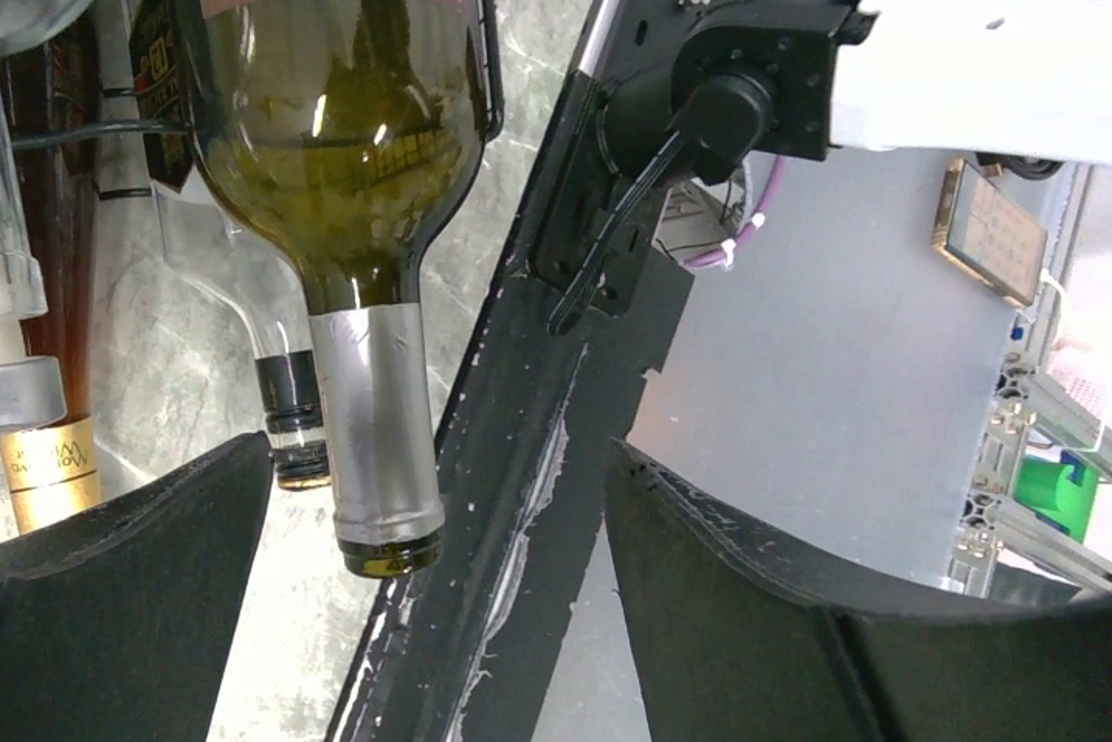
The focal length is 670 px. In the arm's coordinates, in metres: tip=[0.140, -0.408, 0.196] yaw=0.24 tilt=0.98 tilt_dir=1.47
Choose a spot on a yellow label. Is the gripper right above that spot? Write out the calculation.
Yellow label: at (50, 461)
Going straight down, the gripper lands at: (402, 444)
Error right in the picture ≈ -0.085 m
Error up in the picture ≈ -0.014 m
Picture right, in the arm's axes = (cos(yaw), sin(yaw)) = (cos(0.24), sin(0.24)) = (0.971, 0.238)
Picture up, in the arm's axes = (-sin(yaw), cos(yaw)) = (-0.238, 0.971)
Move = error right × picture right + error up × picture up = -0.085 × (0.971, 0.238) + (-0.014) × (-0.238, 0.971) = (-0.079, -0.034) m
Goal = tip + move = (0.140, -0.408) + (-0.079, -0.034) = (0.061, -0.442) m
Distance to move = √((-0.079)² + (-0.034)²) = 0.086 m
Lined up (within 0.02 m)? 0.086 ≥ 0.02, so no
